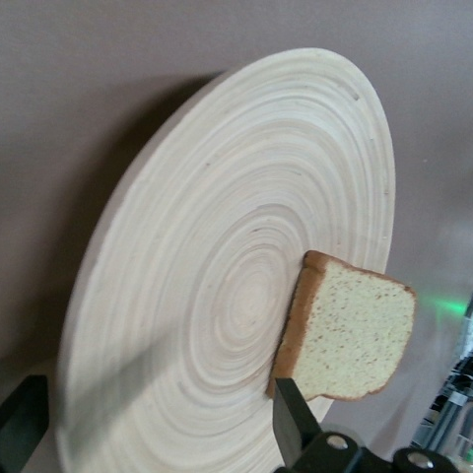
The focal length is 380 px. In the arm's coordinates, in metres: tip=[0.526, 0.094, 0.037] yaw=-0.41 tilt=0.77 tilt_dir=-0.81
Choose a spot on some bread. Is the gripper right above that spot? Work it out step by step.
Bread: pixel (346, 335)
Going straight down, the gripper lands at: (134, 362)
Gap right in the image ≈ 0.185 m
Gap up in the image ≈ -0.064 m (measured parallel to the ground, though from here the point appears above the landing spot)
Image right, in the arm's axes = (cos(yaw), sin(yaw)) = (cos(-0.41), sin(-0.41)) = (0.917, -0.399)
Image up, in the arm's axes = (-sin(yaw), cos(yaw)) = (0.399, 0.917)
Move = gap right × image right + gap up × image up = 0.185 × (0.917, -0.399) + (-0.064) × (0.399, 0.917) = (0.144, -0.133) m
Goal = tip + move = (0.526, 0.094) + (0.144, -0.133) = (0.670, -0.039) m
Distance to move = √(0.144² + (-0.133)²) = 0.196 m
Lined up (within 0.02 m)? 0.196 ≥ 0.02, so no
